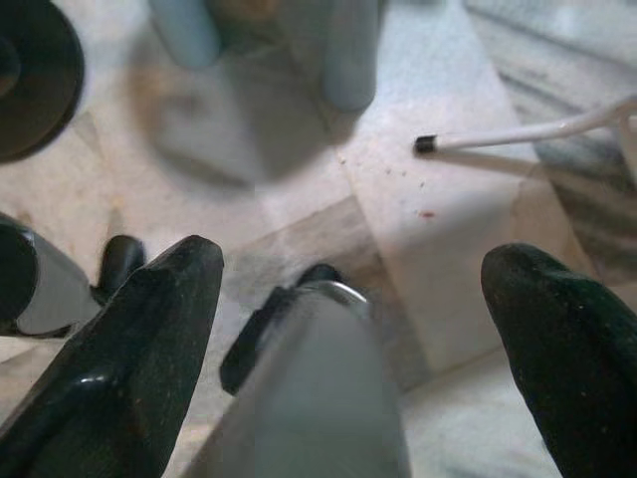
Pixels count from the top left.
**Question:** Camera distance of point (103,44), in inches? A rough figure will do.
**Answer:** About 26 in.

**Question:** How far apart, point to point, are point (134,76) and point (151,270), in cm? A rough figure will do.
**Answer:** 69 cm or so.

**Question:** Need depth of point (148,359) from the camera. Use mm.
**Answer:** The camera is 61 mm from point (148,359).

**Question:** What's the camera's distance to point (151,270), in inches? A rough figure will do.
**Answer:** Roughly 3 in.

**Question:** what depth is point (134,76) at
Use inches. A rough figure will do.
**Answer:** 26 in, roughly.

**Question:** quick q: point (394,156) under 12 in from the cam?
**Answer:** no

